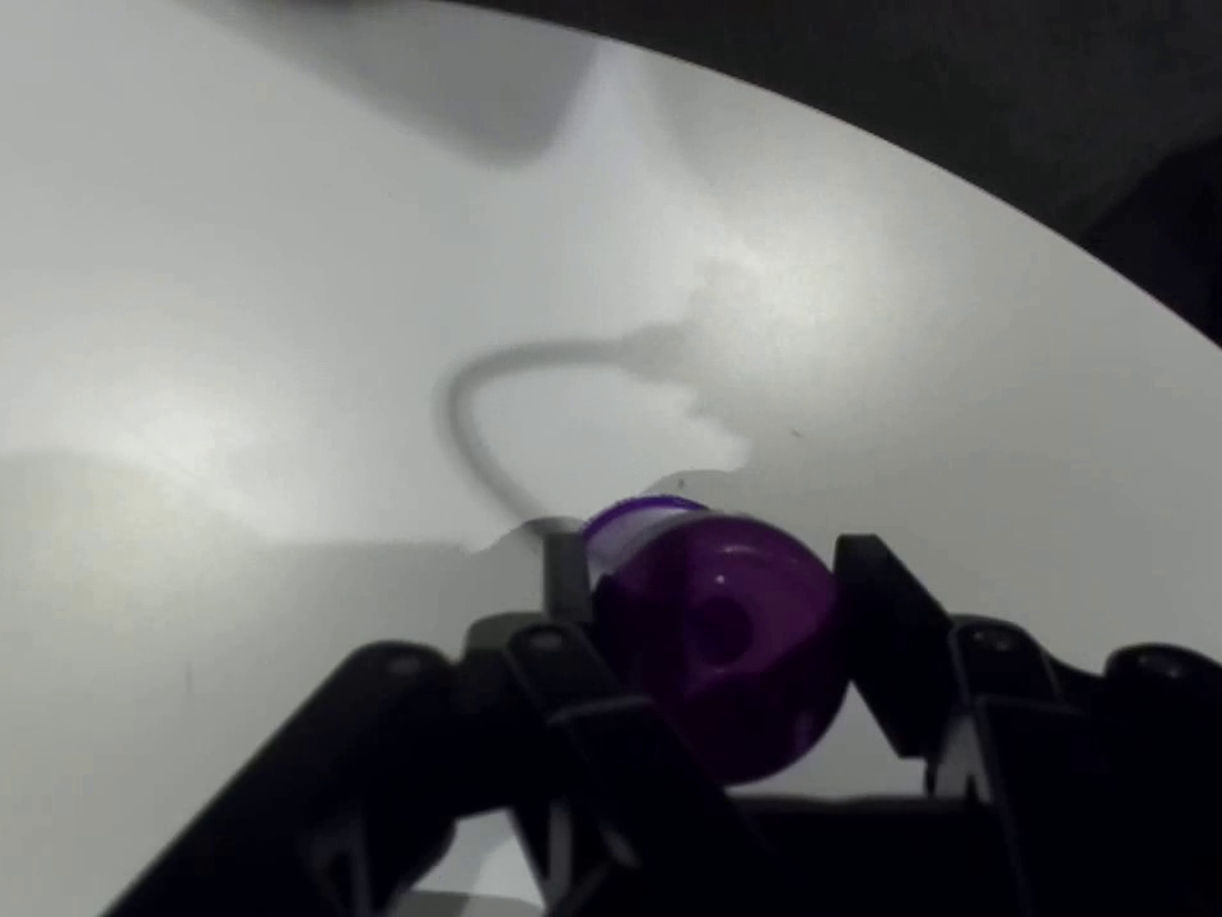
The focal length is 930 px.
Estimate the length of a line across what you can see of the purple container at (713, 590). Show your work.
Real size ≈ 5.9 cm
Edges: (616, 504), (824, 730)
Size in pixels = √((824 - 616)² + (730 - 504)²) = 307 px
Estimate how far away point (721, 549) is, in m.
0.154
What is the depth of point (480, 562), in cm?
26.2
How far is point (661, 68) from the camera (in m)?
0.256
